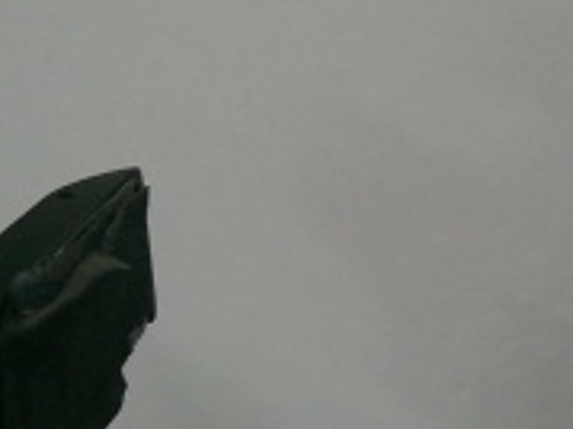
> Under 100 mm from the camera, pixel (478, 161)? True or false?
False
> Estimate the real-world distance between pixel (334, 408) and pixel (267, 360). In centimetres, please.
2 cm
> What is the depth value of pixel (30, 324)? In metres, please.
0.07 m
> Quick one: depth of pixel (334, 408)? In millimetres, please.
170 mm
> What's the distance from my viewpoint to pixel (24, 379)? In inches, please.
3 in
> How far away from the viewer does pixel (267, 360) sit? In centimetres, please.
18 cm
